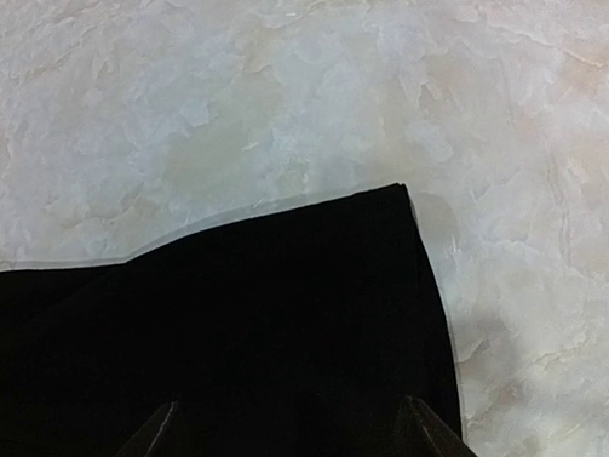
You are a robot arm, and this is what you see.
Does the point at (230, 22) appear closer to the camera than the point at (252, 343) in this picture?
Nope.
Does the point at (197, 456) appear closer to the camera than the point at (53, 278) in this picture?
Yep.
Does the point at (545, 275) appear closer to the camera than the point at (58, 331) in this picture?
Yep.
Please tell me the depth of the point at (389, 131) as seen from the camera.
It's about 7.8 in away.
